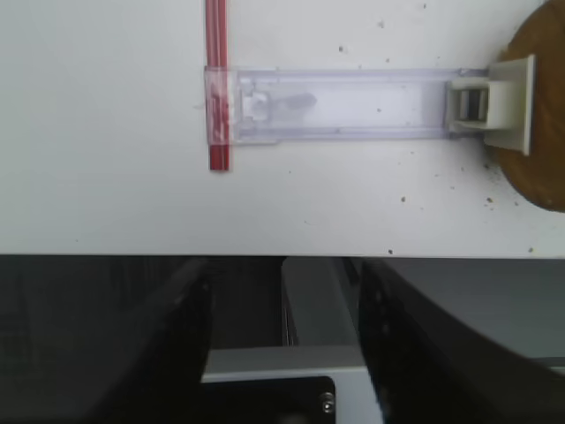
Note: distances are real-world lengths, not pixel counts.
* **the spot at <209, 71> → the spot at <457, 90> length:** 122 mm
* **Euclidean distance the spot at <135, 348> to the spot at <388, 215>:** 181 mm
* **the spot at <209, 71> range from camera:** 219 mm
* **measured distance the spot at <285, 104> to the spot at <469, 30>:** 98 mm
